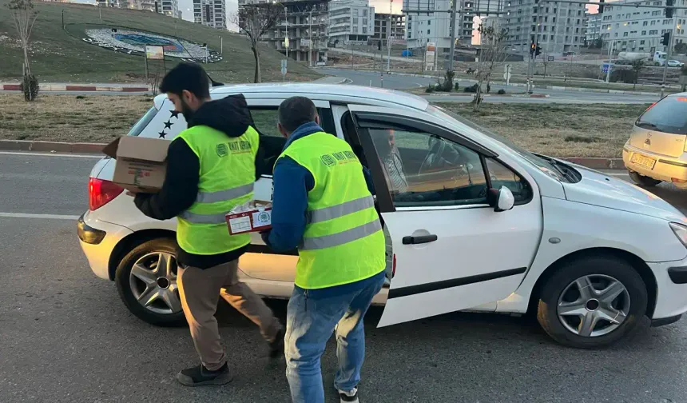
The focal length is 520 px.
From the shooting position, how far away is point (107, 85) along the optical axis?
113 ft

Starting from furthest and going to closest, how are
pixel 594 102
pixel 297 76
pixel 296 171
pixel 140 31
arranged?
pixel 140 31 → pixel 297 76 → pixel 594 102 → pixel 296 171

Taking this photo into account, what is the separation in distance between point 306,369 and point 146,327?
1.78 m

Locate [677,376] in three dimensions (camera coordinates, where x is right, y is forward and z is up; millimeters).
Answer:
(2014, 3135, -1051)

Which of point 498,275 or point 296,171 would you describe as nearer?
point 296,171

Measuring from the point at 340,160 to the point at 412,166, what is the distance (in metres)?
1.25

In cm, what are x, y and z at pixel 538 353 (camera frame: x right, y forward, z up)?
(126, 337, -98)

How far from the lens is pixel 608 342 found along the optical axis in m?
3.39

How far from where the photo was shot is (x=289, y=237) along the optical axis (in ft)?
7.14

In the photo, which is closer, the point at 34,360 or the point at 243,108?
the point at 243,108

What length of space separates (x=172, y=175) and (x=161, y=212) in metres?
0.20

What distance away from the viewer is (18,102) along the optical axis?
1911cm

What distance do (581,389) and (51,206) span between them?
6.28 m

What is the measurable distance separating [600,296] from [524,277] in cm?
50

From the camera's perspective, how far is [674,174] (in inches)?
274

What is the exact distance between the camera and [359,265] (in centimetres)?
231

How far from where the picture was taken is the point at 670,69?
2744 inches

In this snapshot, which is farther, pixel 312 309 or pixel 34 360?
pixel 34 360

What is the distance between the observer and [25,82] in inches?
750

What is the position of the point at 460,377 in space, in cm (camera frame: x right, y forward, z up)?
(70, 312, -105)

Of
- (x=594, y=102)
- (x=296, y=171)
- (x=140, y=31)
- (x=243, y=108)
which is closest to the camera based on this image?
(x=296, y=171)

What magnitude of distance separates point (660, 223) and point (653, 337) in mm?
868

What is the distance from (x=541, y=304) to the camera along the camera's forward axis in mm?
3357
